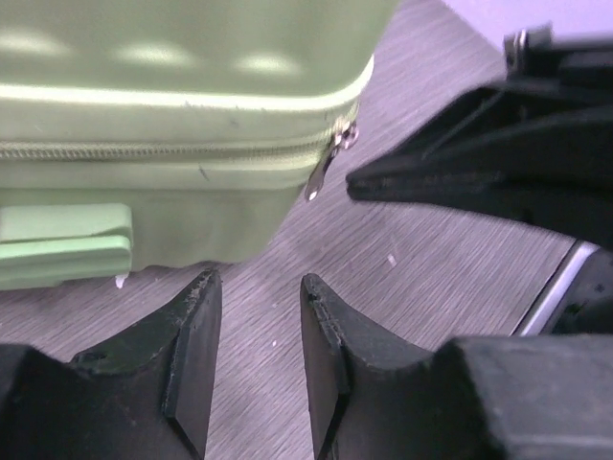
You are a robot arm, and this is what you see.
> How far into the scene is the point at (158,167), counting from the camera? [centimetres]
approx. 13.6 centimetres
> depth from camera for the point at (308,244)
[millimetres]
approx. 289 millimetres
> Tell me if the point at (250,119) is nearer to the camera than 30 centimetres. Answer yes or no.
yes
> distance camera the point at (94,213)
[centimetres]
approx. 14.7 centimetres
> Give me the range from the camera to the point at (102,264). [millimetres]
approx. 150 millimetres
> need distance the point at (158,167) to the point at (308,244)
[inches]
approx. 6.5 inches
